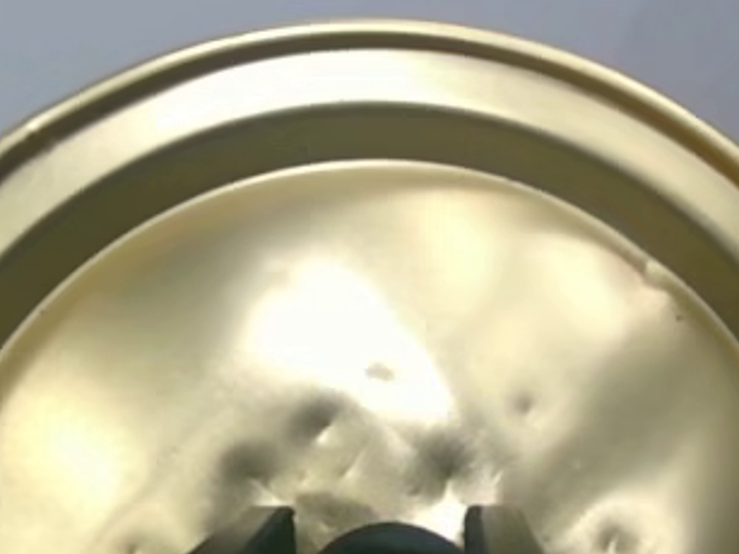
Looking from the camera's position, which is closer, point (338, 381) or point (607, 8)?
point (338, 381)

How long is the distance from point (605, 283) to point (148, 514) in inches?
3.09

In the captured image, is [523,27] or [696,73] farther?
[696,73]

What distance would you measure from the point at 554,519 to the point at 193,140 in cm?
8.1

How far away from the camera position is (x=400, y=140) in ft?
0.50

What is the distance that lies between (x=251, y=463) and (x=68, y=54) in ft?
0.83

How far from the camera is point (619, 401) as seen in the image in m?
0.14

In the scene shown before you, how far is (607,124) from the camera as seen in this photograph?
0.469 ft

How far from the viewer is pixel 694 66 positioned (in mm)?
476

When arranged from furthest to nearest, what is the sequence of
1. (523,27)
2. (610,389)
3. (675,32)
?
(675,32) → (523,27) → (610,389)

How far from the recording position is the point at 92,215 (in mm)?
152

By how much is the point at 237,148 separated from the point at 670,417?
8.0 cm

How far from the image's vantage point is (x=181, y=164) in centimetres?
15.2

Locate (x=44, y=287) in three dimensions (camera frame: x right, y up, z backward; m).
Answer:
(-0.050, -0.002, -0.153)

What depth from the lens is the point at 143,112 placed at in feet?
0.49

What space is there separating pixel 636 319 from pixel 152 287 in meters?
0.08

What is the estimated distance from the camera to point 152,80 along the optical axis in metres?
0.15

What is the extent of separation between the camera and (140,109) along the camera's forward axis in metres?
0.15

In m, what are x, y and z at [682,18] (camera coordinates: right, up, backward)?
(0.158, 0.131, -0.463)

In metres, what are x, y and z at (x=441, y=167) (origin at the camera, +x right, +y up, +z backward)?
(0.012, 0.018, -0.152)

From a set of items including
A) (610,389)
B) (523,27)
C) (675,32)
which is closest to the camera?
(610,389)

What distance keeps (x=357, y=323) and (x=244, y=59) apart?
4.5 cm
